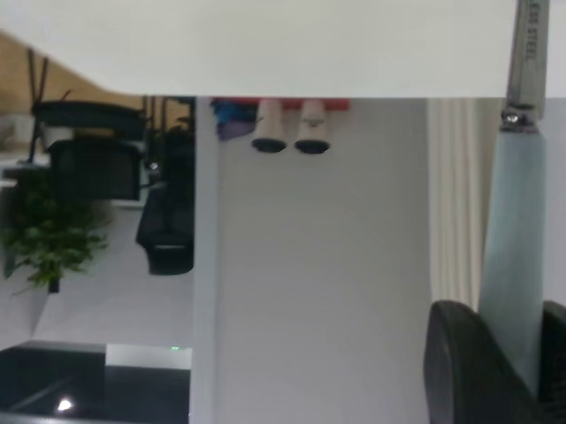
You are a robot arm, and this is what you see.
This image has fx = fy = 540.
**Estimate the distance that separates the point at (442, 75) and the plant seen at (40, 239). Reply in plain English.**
Close to 474 centimetres.

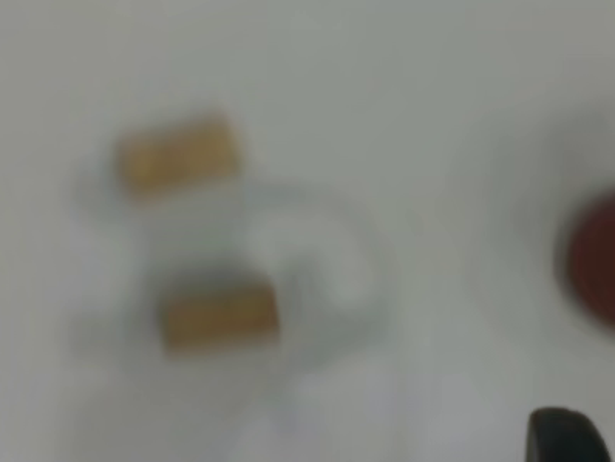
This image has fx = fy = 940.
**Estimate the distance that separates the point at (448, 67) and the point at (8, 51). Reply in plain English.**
Close to 24 centimetres.

